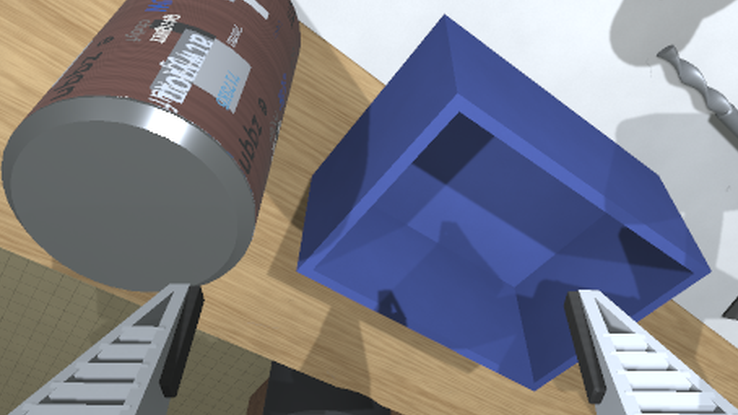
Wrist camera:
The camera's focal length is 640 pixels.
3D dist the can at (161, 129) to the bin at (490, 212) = 19.9 cm
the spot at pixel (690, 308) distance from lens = 36.2 cm
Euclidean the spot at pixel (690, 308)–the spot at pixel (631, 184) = 14.0 cm
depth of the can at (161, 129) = 15.5 cm
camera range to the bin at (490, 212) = 31.9 cm
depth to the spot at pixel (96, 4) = 26.3 cm
